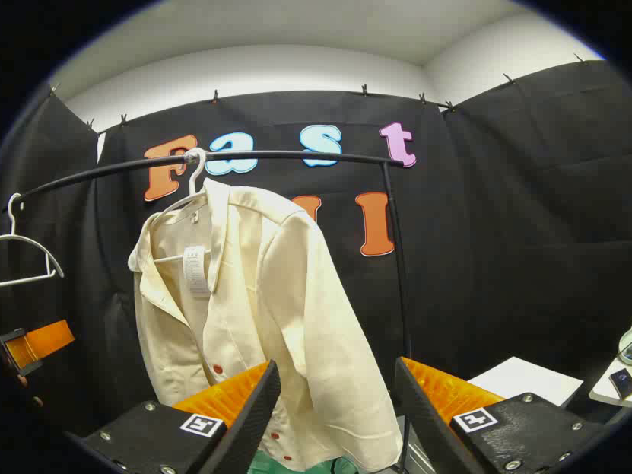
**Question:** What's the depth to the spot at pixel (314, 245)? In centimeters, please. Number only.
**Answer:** 29.6

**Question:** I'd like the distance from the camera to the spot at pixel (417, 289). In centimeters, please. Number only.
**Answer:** 109.4

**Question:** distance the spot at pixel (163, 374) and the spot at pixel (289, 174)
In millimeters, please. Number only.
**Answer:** 980

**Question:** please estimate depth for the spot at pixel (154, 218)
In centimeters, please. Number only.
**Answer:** 40.4

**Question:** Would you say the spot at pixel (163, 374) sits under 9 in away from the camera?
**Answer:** nope

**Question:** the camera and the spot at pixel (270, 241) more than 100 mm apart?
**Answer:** yep

